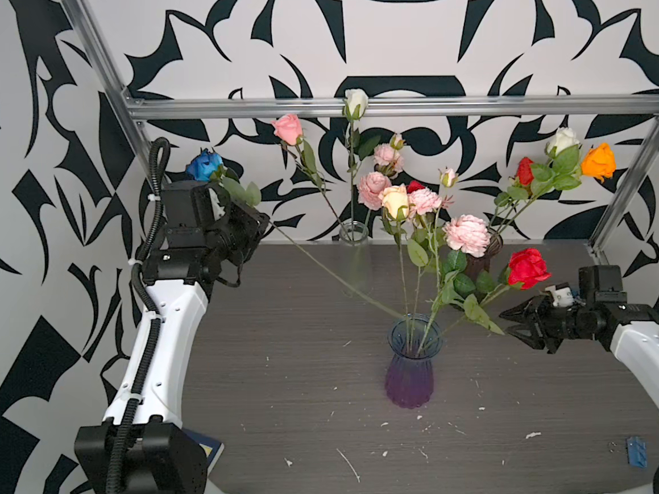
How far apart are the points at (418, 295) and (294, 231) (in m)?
0.581
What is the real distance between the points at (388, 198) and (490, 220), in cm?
62.1
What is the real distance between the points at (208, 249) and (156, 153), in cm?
13.9
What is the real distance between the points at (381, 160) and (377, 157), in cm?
1.4
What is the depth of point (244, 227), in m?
0.698
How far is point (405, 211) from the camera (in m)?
0.705
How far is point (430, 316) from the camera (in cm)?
79.3
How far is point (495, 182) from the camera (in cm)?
114.8
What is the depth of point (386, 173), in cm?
93.2
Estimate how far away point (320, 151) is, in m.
1.074
